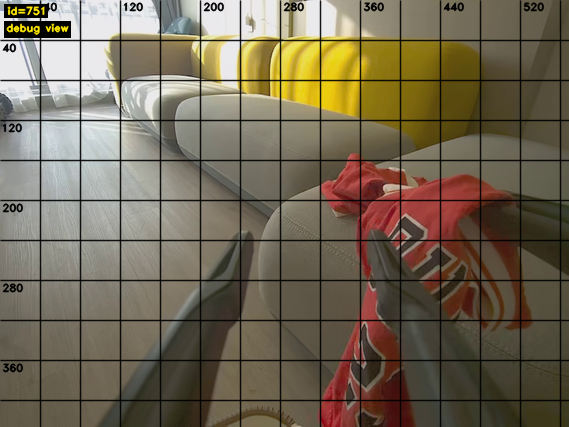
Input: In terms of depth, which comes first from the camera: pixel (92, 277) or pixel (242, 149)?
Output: pixel (92, 277)
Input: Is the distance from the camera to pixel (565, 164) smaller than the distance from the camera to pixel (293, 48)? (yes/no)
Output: yes
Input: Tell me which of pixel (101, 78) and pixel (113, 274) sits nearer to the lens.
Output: pixel (113, 274)
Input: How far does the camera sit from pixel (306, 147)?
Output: approx. 877 millimeters
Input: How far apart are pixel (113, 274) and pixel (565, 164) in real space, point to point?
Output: approx. 1378 millimeters
